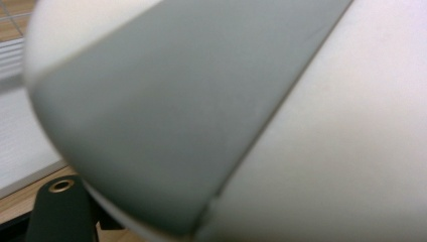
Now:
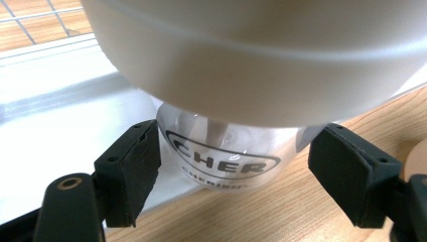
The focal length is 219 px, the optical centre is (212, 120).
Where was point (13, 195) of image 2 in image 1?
out of view
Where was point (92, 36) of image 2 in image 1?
[15, 42]
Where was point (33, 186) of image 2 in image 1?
out of view
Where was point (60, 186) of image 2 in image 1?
on the gripper
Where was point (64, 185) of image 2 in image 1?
on the gripper
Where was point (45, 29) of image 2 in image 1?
out of view
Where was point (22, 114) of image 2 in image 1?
out of view
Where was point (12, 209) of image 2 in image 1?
out of view
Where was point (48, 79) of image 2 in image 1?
out of view
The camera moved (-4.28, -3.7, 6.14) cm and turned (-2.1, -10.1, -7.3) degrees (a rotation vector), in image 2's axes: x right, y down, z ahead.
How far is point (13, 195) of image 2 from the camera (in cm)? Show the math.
Same point in image 1: out of view, so can't triangulate
Depth by eye ≈ 11.3 cm
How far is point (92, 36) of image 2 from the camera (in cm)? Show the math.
Same point in image 1: (15, 42)
Lens distortion: small
Without the rotation = (15, 42) rotated by (2.1, 10.1, 7.3) degrees = (84, 23)
Parallax in y = 23 - 36 = -13 px
Pixels from centre = 23 - 120 = -97 px
Depth = (focal length · move down - pixels from centre · move ahead) / parallax = (219 · (-3.7) - (-97) · 6.14) / (-13) = (-810.3 - (-595.58)) / (-13) = -214.72 / (-13) = 16.5 cm
